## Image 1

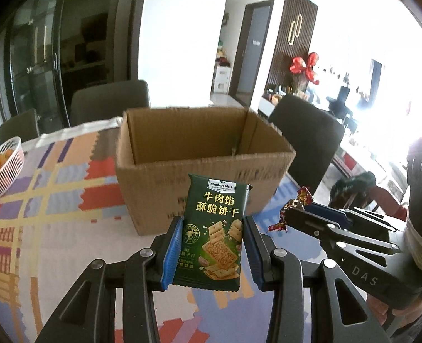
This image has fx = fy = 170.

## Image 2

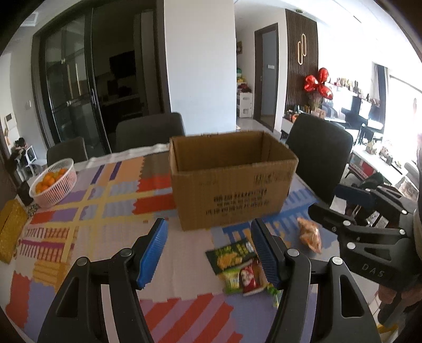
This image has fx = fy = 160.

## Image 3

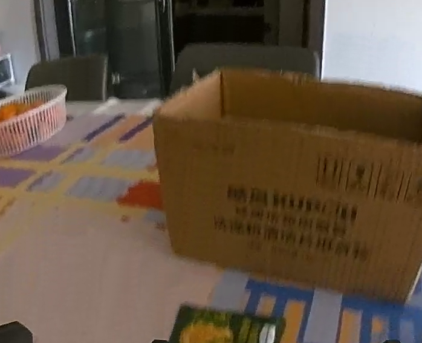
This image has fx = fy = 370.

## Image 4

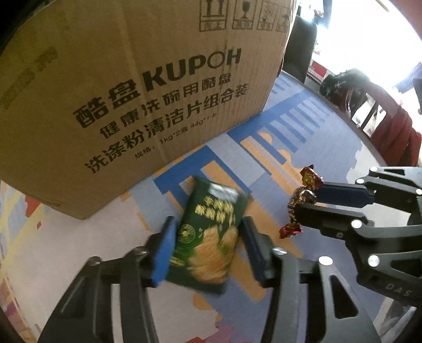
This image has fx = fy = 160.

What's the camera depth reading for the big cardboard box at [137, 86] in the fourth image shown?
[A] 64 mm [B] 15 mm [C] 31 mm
A
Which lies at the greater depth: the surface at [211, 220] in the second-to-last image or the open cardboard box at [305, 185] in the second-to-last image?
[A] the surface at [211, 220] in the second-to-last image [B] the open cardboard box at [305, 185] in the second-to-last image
A
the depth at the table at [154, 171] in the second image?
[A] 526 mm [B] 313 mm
A
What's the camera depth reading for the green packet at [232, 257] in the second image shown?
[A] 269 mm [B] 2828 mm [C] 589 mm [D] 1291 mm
A
